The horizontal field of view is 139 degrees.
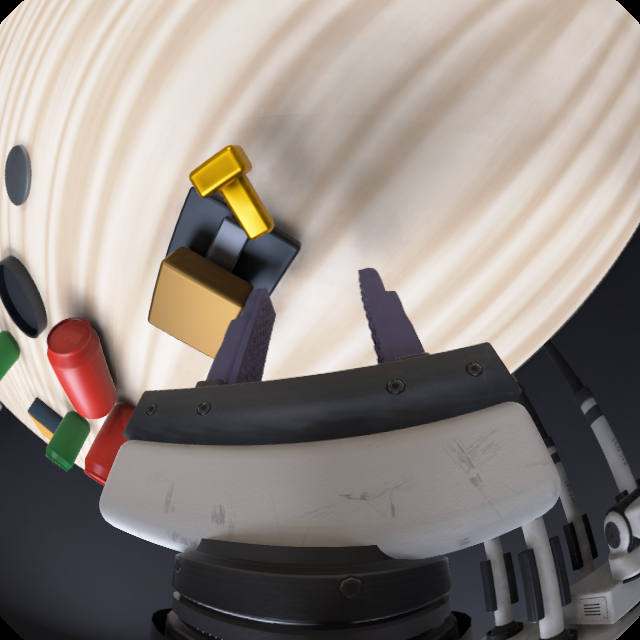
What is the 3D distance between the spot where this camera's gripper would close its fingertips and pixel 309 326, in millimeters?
52

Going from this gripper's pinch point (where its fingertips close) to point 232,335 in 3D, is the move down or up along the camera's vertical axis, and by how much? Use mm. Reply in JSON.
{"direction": "down", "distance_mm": 23}

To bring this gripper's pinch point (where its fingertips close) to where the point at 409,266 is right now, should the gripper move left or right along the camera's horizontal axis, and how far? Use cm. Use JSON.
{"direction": "right", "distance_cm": 6.3}

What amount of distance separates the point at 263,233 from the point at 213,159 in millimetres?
43

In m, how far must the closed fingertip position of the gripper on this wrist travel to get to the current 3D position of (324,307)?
0.04

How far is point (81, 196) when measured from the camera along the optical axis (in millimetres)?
134

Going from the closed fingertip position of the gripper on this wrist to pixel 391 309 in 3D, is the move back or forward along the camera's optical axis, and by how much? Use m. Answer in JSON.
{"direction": "back", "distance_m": 0.047}

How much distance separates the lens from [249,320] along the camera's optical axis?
0.402 ft

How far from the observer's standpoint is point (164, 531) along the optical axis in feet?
0.12

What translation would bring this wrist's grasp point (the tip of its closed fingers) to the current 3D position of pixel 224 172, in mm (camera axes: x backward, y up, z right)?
(59, 46, -37)

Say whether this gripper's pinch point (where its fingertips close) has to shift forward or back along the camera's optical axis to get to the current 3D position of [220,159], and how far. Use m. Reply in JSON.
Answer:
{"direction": "back", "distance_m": 0.062}

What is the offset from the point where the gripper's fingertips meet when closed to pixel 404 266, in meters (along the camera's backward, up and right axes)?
(-0.016, 0.020, 0.060)

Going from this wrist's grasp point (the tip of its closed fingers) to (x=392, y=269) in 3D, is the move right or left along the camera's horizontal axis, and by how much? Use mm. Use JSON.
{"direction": "right", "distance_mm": 52}

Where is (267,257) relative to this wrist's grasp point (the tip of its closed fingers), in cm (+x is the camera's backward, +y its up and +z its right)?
(-0.4, 2.2, -2.9)

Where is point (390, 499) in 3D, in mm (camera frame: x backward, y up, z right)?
(-37, -31, 12)

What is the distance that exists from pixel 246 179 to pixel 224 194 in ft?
0.04

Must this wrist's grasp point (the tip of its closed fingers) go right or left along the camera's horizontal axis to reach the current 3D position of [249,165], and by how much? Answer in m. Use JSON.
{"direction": "left", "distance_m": 0.028}

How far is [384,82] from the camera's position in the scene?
0.10m

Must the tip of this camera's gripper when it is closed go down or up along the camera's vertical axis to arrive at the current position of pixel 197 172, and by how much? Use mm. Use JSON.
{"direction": "up", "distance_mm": 48}
